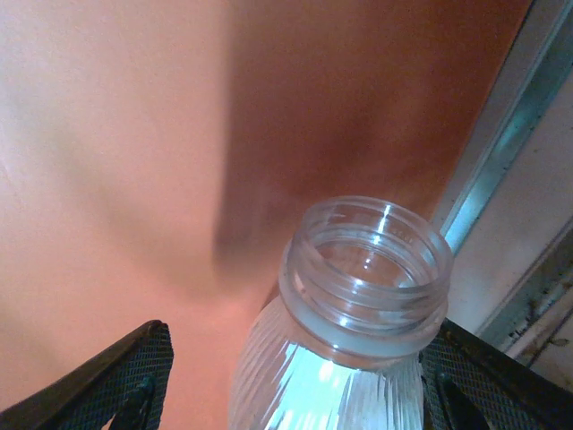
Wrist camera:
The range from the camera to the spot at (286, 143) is 9.3 cm.
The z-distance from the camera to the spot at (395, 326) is 9.1 cm.
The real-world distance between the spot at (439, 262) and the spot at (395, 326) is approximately 2.4 cm.
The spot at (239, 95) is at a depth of 8.3 cm.
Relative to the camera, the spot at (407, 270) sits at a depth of 10.6 cm.
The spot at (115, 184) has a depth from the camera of 9.1 cm.
